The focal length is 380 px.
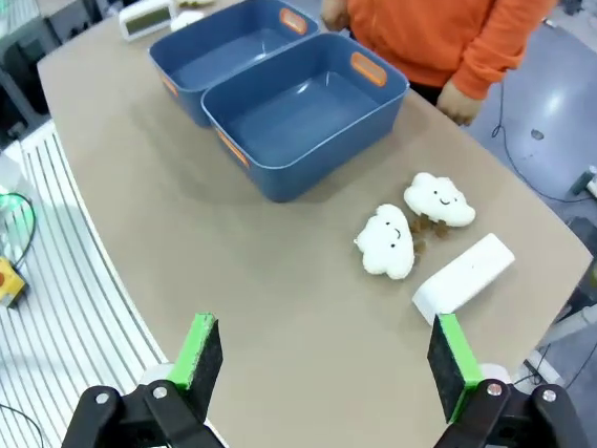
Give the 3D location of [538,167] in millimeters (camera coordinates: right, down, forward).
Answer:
(1225, -291, 1661)

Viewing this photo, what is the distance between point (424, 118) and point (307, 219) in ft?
0.950

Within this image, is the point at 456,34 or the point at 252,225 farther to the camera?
the point at 456,34

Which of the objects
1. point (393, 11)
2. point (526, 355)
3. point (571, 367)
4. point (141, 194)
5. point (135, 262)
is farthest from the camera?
point (571, 367)

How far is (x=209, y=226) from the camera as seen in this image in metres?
0.546

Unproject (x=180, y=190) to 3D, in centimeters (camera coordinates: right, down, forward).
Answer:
(-18.5, -5.2, 57.7)

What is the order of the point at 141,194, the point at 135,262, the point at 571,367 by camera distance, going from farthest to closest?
1. the point at 571,367
2. the point at 141,194
3. the point at 135,262

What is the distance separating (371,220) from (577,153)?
6.338 ft

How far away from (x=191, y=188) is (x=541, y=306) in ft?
1.841

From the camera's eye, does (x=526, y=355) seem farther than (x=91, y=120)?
No

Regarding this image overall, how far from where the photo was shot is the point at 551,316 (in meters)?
0.458

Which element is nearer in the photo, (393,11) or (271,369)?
(271,369)

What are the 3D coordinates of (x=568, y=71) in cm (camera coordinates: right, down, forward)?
(190.7, -109.1, 206.7)

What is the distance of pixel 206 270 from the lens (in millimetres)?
514

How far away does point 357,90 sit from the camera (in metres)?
0.647

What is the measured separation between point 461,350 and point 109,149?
0.676 metres

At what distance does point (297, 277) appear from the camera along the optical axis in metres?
0.505

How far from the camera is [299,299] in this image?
1.610 ft

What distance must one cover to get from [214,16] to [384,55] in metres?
0.374

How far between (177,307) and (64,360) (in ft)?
1.102

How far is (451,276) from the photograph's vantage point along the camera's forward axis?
42.3cm

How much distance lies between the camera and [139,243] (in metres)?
0.537

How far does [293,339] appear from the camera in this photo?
466 mm
